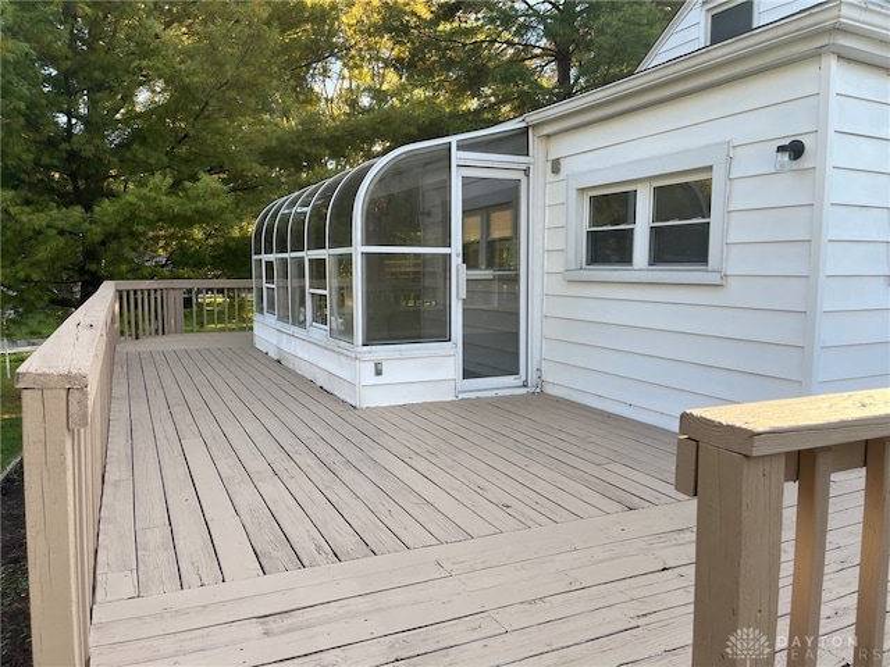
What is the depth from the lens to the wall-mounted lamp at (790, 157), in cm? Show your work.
Opposite edges: (790, 140), (790, 169)
Actual span parallel to the image plane ≈ 16.6 cm
Apparent span = 169 - 140 = 29 px
Focal length ≈ 620 px
Depth = focal length * actual span / apparent span = 620 * 16.6 / 29 = 354.9 cm
